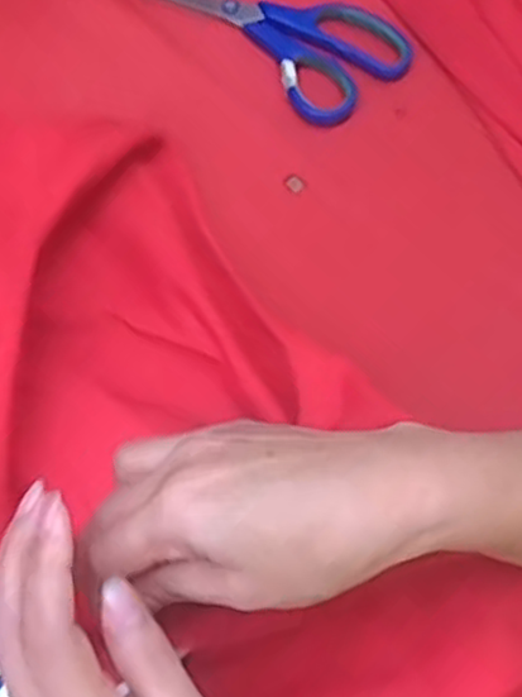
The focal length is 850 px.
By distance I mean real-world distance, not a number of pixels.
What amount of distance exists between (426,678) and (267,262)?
0.697 feet

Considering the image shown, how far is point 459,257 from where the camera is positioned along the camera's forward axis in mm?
486

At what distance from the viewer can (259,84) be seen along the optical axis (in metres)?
0.499

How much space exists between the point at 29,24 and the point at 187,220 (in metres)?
0.177

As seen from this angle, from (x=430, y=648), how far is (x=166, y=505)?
6.07 inches

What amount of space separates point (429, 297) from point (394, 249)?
33 millimetres

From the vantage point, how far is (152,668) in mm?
284

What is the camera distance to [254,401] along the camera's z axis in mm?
416

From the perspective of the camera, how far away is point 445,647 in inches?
14.79

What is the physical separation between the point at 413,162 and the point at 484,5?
10.0 cm

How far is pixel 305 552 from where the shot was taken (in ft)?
0.940

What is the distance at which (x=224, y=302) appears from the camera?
42.9 centimetres

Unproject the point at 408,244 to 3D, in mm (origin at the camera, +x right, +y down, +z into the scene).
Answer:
(82, -58, 484)

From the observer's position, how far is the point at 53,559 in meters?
0.274

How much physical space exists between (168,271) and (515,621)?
23.1 cm

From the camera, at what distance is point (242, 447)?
1.001ft

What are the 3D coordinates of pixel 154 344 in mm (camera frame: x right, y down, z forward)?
(-55, -2, 436)

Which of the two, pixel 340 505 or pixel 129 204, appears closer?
pixel 340 505

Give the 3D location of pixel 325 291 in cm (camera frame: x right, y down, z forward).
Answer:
(3.3, -3.0, 44.9)
